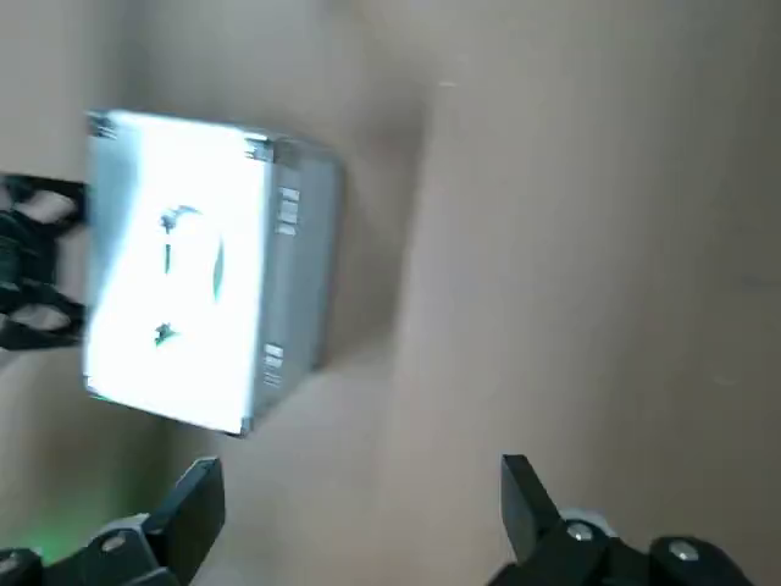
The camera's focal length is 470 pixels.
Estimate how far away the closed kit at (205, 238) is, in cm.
38.4
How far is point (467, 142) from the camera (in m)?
0.457
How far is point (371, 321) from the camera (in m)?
0.511
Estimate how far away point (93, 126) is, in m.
0.363
